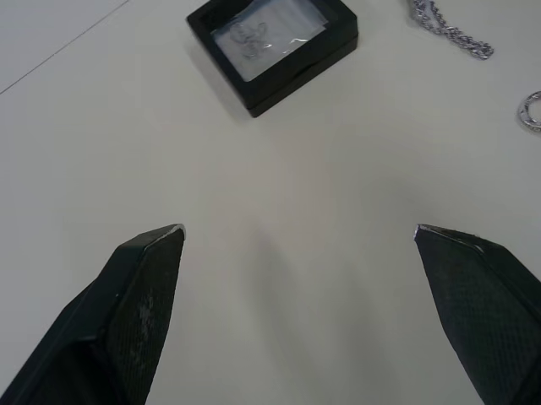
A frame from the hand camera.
Can you tell me which is farther away, the surface at 328,89 or the surface at 319,263?
The surface at 328,89

Can you tell me which is farther away, the surface at 244,241 or the surface at 161,259?
The surface at 244,241

Can you tell me which is farther away, the surface at 483,71 or the surface at 228,17?
The surface at 228,17

Camera distance of the surface at 143,312? In centimetres, please. A rough figure will do.
7 centimetres

Tell me the distance between the surface at 143,312 and the surface at 228,17. In centimetres, please. A rough figure will do.
18 centimetres

